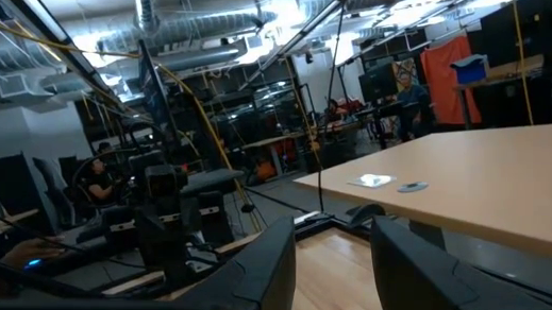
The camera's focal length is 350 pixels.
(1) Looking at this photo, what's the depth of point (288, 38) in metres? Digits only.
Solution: 5.73
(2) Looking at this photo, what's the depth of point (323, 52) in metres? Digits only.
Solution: 5.99
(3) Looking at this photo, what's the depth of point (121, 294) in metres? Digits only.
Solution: 0.74
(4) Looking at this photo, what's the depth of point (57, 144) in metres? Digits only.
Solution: 5.03
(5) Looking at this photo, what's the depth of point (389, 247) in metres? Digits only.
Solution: 0.09
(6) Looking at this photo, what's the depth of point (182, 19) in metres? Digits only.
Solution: 4.62
